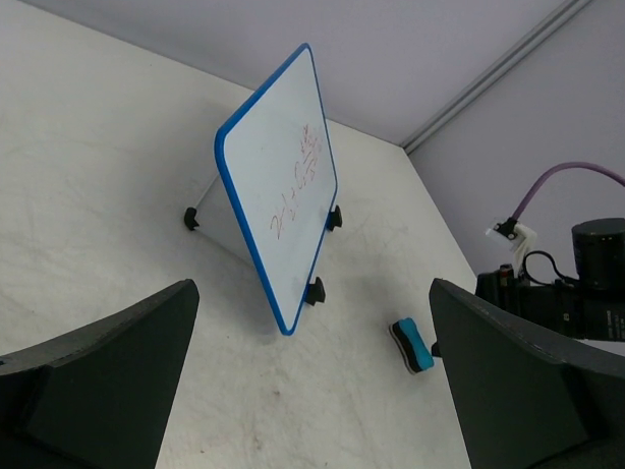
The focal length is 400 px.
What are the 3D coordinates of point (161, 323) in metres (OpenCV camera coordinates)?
(-0.044, 0.026, 0.116)

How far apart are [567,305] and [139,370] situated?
1.364 ft

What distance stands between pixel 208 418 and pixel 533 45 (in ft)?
3.05

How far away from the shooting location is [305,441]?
0.36 meters

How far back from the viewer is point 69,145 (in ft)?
1.23

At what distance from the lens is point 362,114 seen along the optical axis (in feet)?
2.87

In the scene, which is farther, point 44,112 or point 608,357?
point 44,112

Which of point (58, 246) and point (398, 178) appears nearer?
point (58, 246)

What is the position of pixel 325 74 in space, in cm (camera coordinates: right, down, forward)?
(2.4, -29.3, 73.6)

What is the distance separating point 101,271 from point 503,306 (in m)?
0.39

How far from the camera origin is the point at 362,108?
0.85 meters

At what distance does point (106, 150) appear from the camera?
1.311 feet

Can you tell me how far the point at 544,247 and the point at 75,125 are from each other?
0.83 m

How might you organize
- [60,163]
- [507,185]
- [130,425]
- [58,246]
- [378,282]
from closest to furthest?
[130,425], [58,246], [60,163], [378,282], [507,185]

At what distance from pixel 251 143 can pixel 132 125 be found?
0.650 ft

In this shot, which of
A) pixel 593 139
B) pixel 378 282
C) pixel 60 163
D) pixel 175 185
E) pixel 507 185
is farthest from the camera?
pixel 507 185

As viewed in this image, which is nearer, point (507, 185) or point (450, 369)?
point (450, 369)

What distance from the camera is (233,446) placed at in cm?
31.5

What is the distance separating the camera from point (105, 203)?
364 mm

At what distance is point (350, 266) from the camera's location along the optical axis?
560 mm

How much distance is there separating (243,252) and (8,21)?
1.100 ft

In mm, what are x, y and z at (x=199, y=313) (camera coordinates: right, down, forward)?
(-103, 72, 363)

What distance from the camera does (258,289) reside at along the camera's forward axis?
42.5 centimetres
